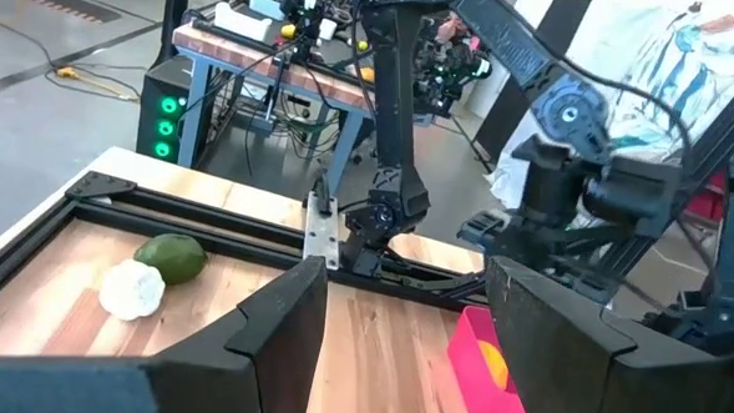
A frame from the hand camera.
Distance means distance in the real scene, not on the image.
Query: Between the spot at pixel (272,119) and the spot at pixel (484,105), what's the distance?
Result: About 304.6 cm
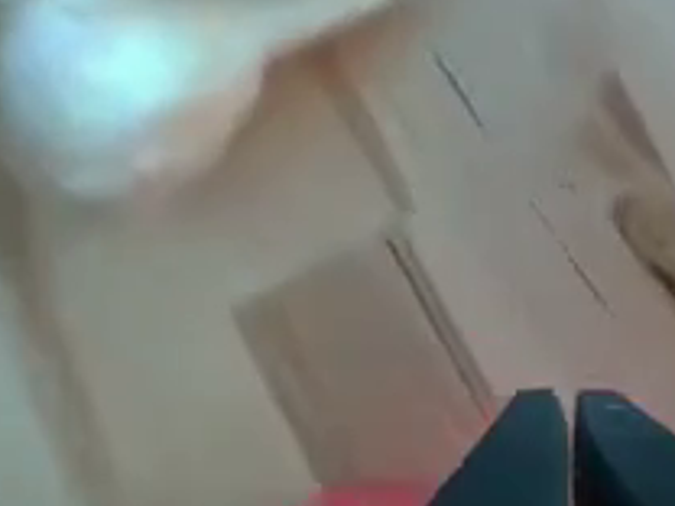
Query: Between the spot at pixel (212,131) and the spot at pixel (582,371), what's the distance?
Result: About 7.9 cm
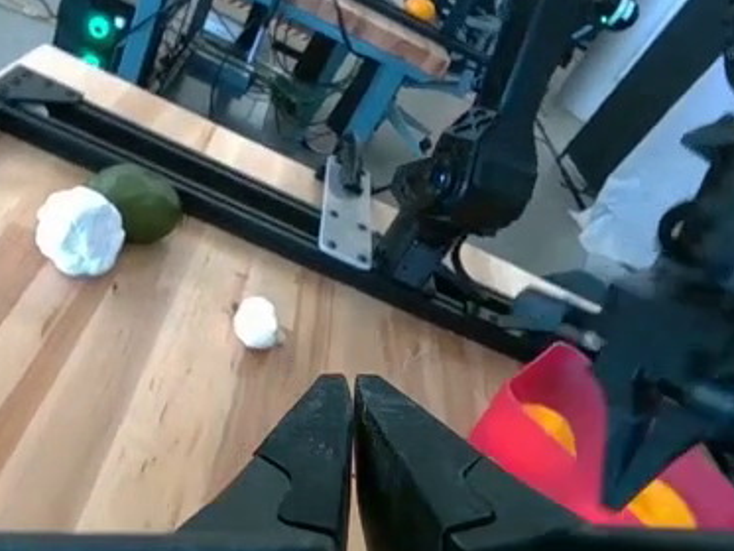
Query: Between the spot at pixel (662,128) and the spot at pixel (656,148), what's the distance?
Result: About 14.8 cm
